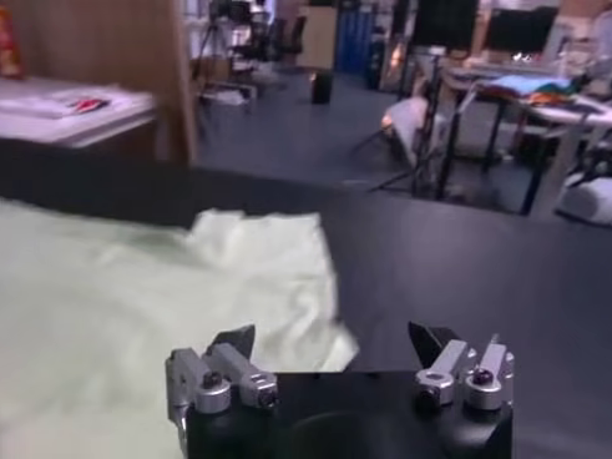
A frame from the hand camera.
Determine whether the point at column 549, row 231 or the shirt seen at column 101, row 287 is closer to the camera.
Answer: the shirt seen at column 101, row 287
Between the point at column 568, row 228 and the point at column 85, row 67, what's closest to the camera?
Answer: the point at column 568, row 228
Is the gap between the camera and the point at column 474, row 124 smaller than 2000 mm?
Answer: no
